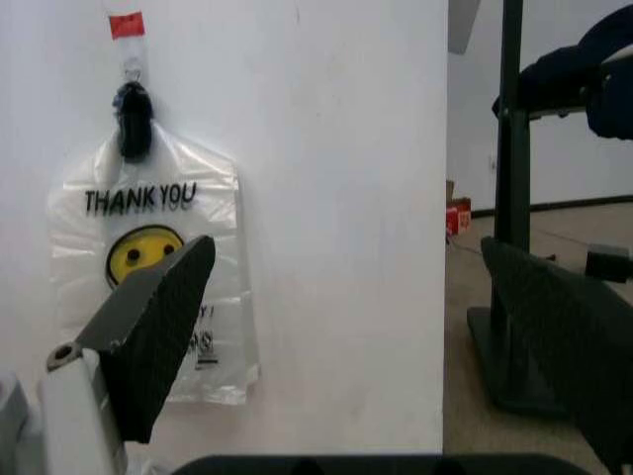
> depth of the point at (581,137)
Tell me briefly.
About 101.2 inches from the camera.
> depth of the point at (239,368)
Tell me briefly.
About 21.2 inches from the camera.
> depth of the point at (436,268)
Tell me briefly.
About 23.3 inches from the camera.
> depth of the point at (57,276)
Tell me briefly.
About 20.2 inches from the camera.
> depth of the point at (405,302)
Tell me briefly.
About 23.4 inches from the camera.
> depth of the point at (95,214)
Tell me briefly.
About 19.9 inches from the camera.
